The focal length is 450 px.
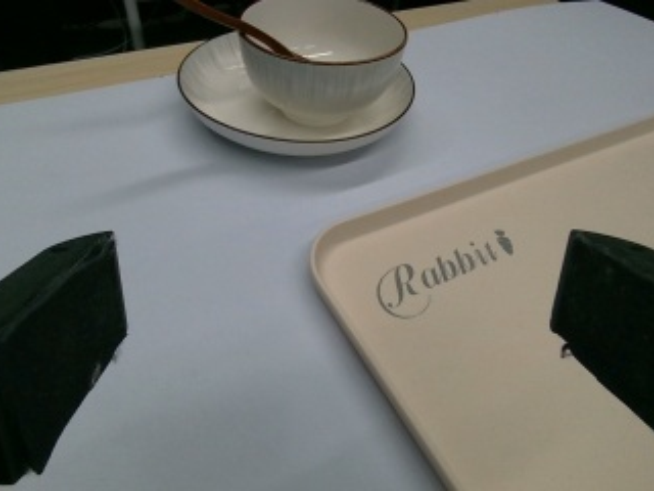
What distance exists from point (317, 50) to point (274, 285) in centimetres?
20.5

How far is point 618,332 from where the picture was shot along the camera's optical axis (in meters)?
0.08

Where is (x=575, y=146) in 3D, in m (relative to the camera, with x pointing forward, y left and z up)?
(0.341, -0.187, 0.075)

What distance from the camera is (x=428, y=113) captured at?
37.4 centimetres

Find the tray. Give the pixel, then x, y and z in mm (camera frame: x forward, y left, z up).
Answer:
(528, 338), at (232, -103, -48)

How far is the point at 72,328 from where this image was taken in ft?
0.23

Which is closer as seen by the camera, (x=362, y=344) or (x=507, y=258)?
(x=362, y=344)

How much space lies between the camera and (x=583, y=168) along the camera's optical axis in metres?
0.34

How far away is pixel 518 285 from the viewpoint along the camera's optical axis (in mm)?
256

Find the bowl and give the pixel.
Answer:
(321, 56)

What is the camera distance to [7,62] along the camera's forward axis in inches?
61.36

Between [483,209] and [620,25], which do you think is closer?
[483,209]

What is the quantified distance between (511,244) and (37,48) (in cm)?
191.0

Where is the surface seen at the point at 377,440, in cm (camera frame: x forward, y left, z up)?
(19.1, -2.1, -8.4)

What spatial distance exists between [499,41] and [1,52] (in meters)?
1.78

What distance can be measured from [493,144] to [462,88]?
8.4 centimetres

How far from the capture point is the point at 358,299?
237mm

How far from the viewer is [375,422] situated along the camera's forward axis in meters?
0.20

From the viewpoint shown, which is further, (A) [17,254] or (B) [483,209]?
(B) [483,209]
